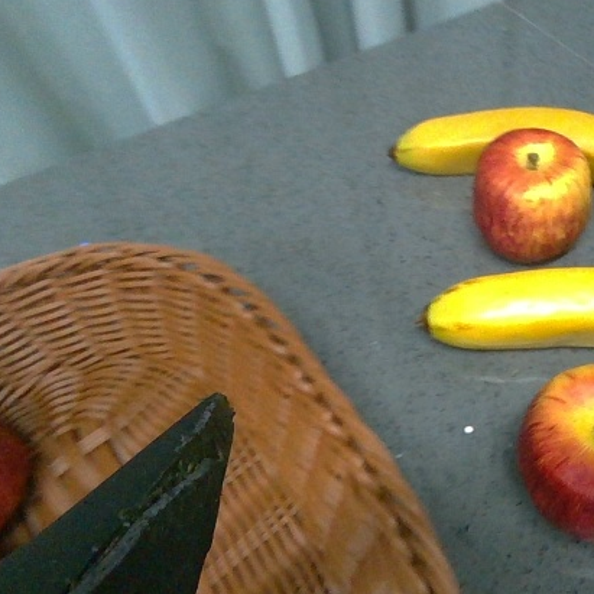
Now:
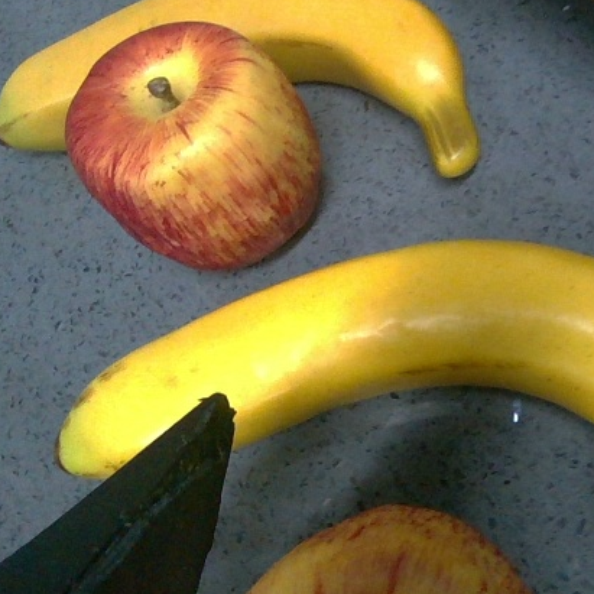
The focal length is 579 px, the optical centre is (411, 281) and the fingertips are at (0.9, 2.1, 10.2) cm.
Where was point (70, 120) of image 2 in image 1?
[484, 159]
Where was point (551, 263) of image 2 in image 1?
out of view
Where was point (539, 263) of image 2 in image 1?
out of view
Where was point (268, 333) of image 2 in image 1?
[559, 287]
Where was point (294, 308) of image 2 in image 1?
[575, 279]
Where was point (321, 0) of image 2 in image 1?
out of view
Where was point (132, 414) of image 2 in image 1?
[481, 303]
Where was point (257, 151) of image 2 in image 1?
[575, 201]
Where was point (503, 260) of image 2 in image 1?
out of view
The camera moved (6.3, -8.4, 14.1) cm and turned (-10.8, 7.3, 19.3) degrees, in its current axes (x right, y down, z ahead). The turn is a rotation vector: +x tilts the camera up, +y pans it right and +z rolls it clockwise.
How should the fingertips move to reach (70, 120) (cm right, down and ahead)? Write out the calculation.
Same point in image 1: (484, 159)
Lens distortion: small
Without the rotation = (484, 159) rotated by (10.8, -7.3, -19.3) degrees = (347, 35)
Shift in x = 347 - 70 = 277 px
Pixels from centre = 347 - 411 = -64 px
Depth = (focal length × move right - pixels from centre × move ahead) / shift = (579 × 6.3 - (-64) × 14.1) / 277 = (3647.7 - (-902.4)) / 277 = 4550.1 / 277 = 16.4 cm
Right of the camera = (x - centre x) × depth / focal length = (70 - 411) × 16.4 / 579 = -9.7 cm
Down from the camera = (y - centre y) × depth / focal length = (120 - 281) × 16.4 / 579 = -4.6 cm
Offset = (right, down, depth) - fingertips = (-9.7, -4.6, 16.4) - (0.9, 2.1, 10.2) = (-10.6, -6.7, 6.2) cm
Between the fingers? no
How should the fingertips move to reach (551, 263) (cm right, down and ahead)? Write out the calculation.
Same point in image 1: out of view, so can't triangulate
Depth by eye ≈ 14.7 cm
Right of the camera = (x - centre x) × depth / focal length = (551 - 411) × 14.7 / 579 = 3.6 cm
Down from the camera = (y - centre y) × depth / focal length = (263 - 281) × 14.7 / 579 = -0.5 cm
Offset = (right, down, depth) - fingertips = (3.6, -0.5, 14.7) - (0.9, 2.1, 10.2) = (2.7, -2.6, 4.5) cm
Between the fingers? no
